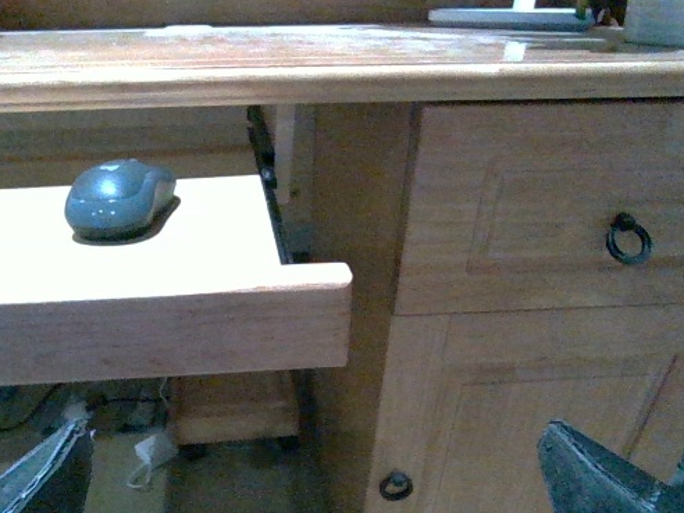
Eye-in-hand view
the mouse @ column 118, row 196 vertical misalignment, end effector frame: Down by 32 mm.
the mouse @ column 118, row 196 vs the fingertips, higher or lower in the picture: Higher.
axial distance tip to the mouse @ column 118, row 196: 245 mm.
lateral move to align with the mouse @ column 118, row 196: Left by 96 mm.
